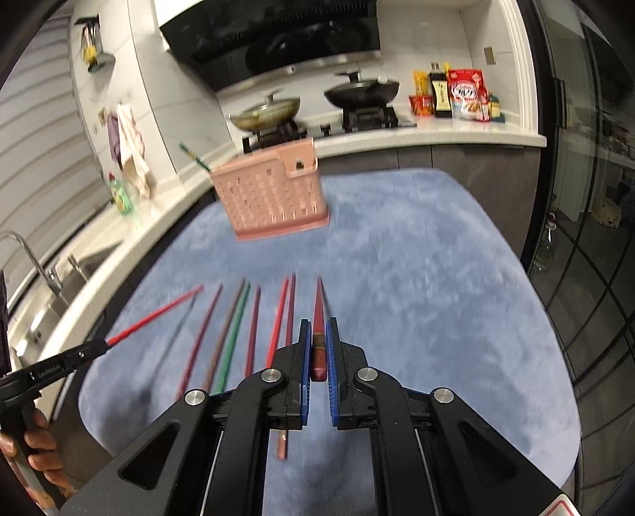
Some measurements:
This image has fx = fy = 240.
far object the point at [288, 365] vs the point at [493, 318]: The point at [493, 318].
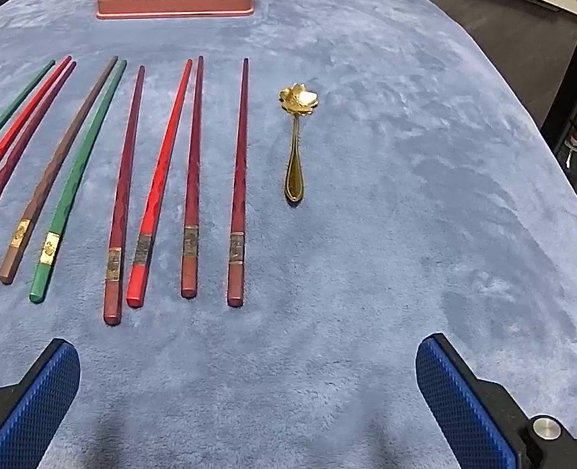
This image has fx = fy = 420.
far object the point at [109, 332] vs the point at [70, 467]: The point at [109, 332].
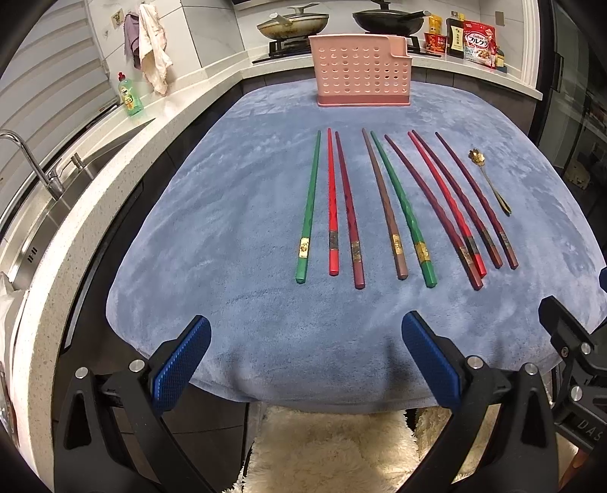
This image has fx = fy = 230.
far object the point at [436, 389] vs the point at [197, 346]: The point at [197, 346].
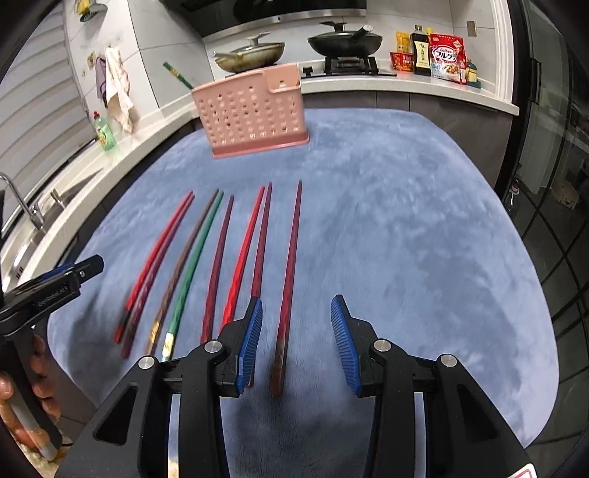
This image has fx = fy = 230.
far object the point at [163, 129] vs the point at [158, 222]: The point at [163, 129].
